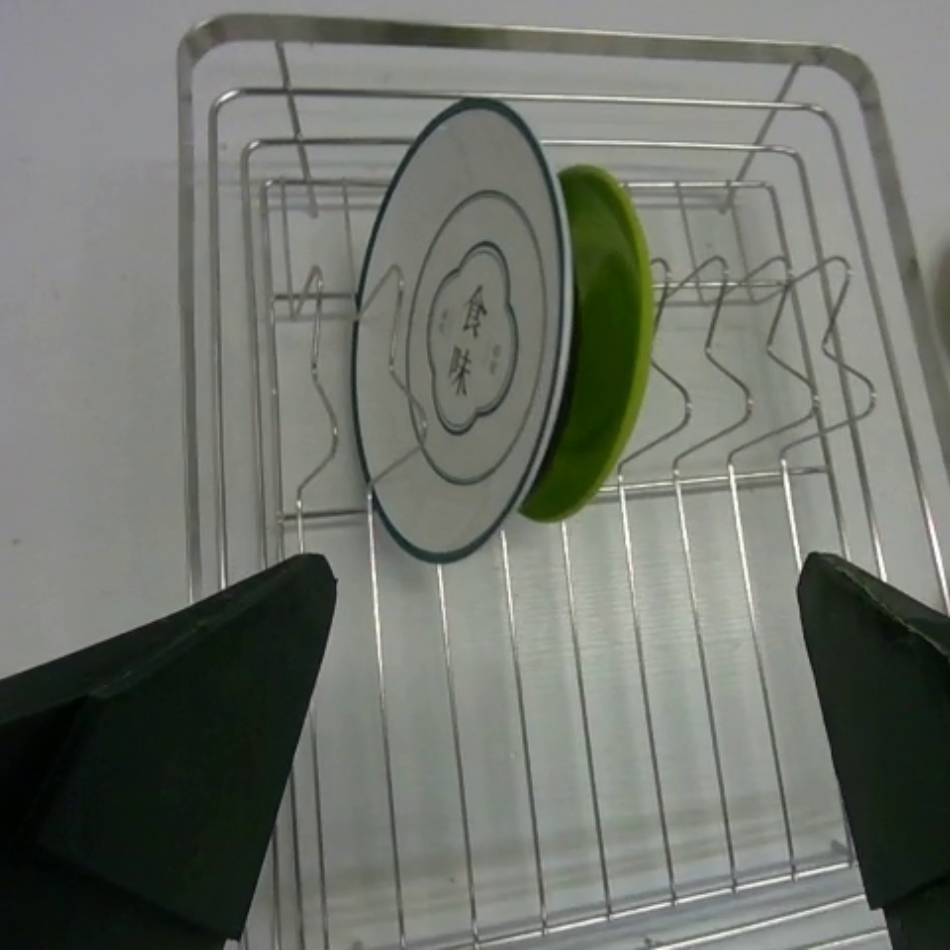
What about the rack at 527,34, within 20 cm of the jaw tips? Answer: No
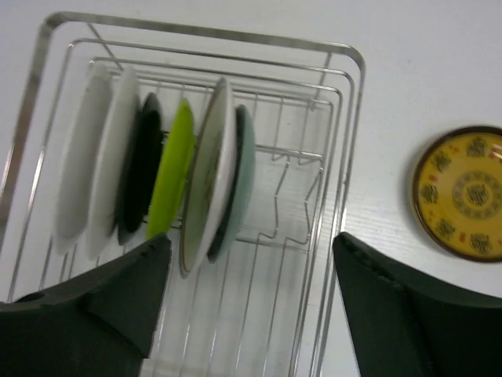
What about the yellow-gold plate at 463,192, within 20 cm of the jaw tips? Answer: No
